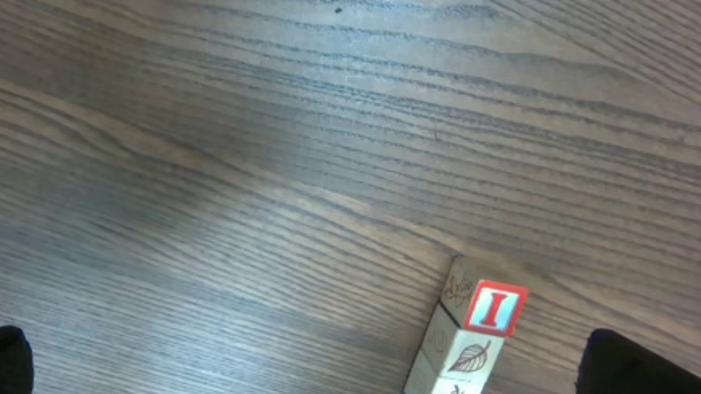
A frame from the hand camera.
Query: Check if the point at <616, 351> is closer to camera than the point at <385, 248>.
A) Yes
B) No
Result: A
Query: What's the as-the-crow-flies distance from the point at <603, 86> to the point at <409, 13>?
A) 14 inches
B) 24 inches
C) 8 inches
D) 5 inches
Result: D
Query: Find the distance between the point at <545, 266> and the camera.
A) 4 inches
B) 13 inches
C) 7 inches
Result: B
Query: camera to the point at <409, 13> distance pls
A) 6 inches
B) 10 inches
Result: B
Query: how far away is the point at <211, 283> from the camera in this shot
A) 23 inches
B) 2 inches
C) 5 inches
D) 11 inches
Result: D
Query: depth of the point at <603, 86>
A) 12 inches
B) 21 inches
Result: A
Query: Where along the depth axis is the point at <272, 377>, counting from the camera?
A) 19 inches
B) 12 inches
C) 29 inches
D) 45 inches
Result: B
